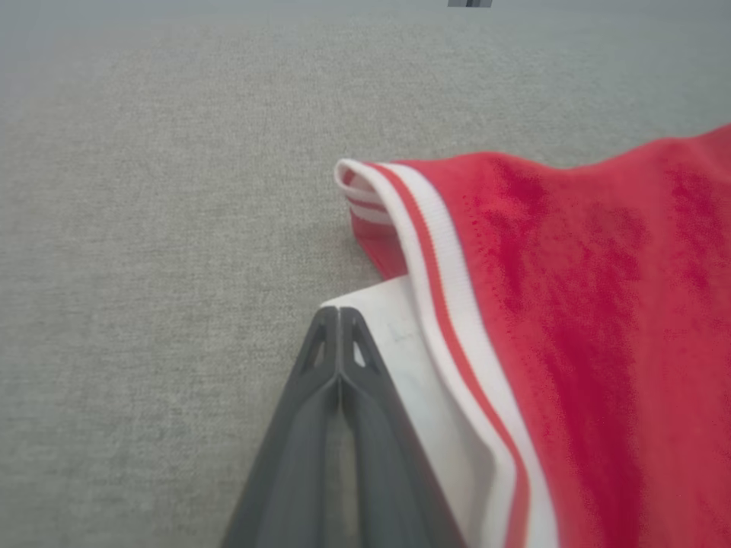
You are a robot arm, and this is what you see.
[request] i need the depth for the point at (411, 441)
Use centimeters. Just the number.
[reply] 6.5
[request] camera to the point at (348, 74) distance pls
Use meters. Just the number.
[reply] 0.195
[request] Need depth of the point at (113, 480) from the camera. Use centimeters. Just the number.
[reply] 8.4
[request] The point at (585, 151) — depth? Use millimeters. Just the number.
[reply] 165
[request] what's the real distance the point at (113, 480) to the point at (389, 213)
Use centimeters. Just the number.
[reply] 9.9
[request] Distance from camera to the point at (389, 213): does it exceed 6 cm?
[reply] yep
